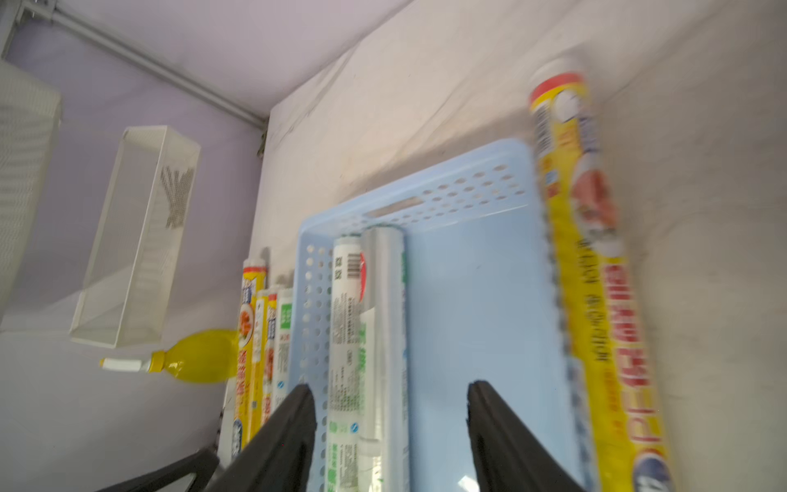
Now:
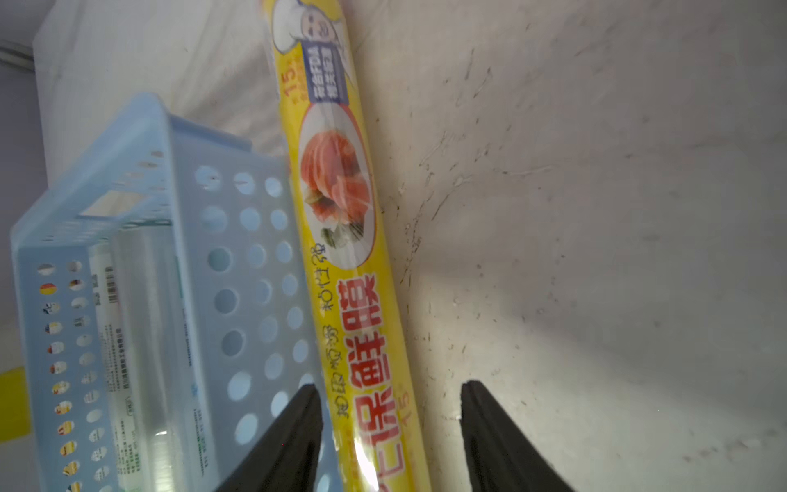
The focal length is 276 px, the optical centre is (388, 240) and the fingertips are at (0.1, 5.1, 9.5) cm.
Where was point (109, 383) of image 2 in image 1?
[337, 337]
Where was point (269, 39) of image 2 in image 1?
[544, 113]
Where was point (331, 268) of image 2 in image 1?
[597, 255]
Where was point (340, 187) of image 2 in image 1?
[601, 205]
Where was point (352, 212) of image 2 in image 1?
[610, 220]
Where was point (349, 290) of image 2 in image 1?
[613, 271]
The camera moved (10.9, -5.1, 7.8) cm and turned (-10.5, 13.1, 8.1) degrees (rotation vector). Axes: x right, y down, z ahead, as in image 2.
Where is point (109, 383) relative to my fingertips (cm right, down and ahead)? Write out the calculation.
Same point in image 1: (337, 337)
Lens distortion: small
With the camera's turn undone = (337, 337) rotated by (10.5, -13.1, -8.1) degrees = (283, 298)
Shift in x = 283 - 109 = 174 px
Pixels from centre = 283 - 388 = -105 px
Depth = (focal length × move right - pixels from centre × move ahead) / shift = (276 × 10.9 - (-105) × 7.8) / 174 = (3008.4 - (-819)) / 174 = 3827.4 / 174 = 22.0 cm
Right of the camera ≈ -22.3 cm
Down from the camera ≈ 10.7 cm
From the fingertips = (right, down, depth) - fingertips = (-22.3, 10.7, 22.0) - (0.1, 5.1, 9.5) = (-22.4, 5.6, 12.5) cm
Between the fingers? no
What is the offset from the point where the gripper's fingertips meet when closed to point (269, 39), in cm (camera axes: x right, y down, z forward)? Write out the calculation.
Same point in image 1: (544, 113)
Lens distortion: small
With the camera's turn undone = (544, 113) rotated by (10.5, -13.1, -8.1) degrees = (459, 44)
Shift in x = 459 - 269 = 190 px
Pixels from centre = 459 - 388 = 71 px
Depth = (focal length × move right - pixels from centre × move ahead) / shift = (276 × 10.9 - 71 × 7.8) / 190 = (3008.4 - 553.8) / 190 = 2454.6 / 190 = 12.9 cm
Right of the camera ≈ -5.6 cm
Down from the camera ≈ -8.8 cm
From the fingertips = (right, down, depth) - fingertips = (-5.6, -8.8, 12.9) - (0.1, 5.1, 9.5) = (-5.7, -13.9, 3.4) cm
Between the fingers? no
